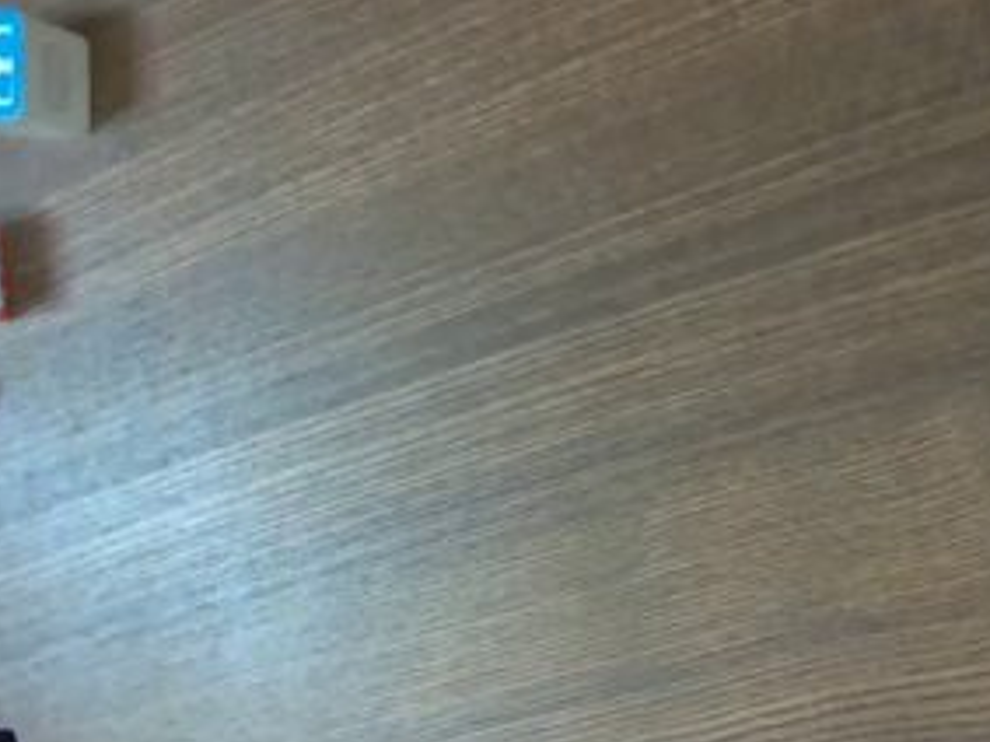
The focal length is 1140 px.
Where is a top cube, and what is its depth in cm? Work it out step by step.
Pixel: (8, 57)
Edge pixels: (10, 8), (10, 131)
Size in pixels = 131 - 8 = 123 px
True size ≈ 3.4 cm
Depth = focal length * true size / size in pixels = 1140 * 3.4 / 123 = 31.5 cm
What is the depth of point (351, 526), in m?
0.330
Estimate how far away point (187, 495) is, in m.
0.342
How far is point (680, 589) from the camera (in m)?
0.308
